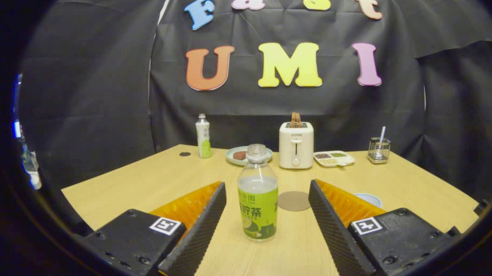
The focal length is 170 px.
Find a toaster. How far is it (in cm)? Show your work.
Pixel: (297, 137)
Edge pixels: (279, 145), (313, 145)
Size in pixels = 313 − 279 = 34 px
Actual size ≈ 11.8 cm
Distance = focal length × actual size / size in pixels = 170 × 11.8 / 34 = 59.0 cm
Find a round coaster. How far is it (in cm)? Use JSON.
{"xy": [294, 201], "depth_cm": 35.4}
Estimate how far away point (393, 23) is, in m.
0.77
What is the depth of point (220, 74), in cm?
91.9
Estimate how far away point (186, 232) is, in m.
0.07
